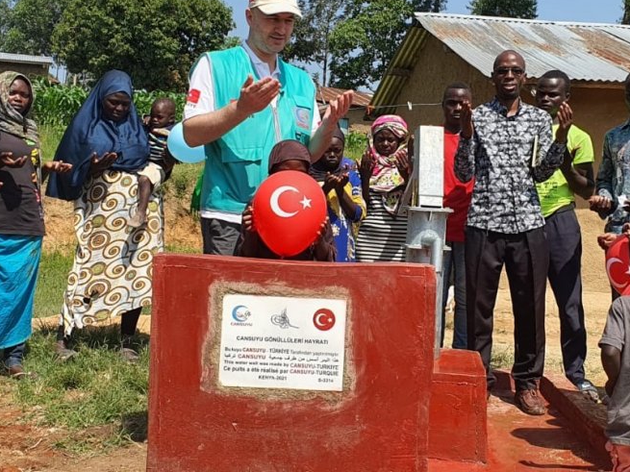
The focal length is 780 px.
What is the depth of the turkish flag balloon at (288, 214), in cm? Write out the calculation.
Edge pixels: (287, 170), (287, 258)
Physical size ~ 32.0 cm
Apparent size = 258 - 170 = 88 px
Depth = focal length * physical size / apparent size = 780 * 32.0 / 88 = 283.6 cm
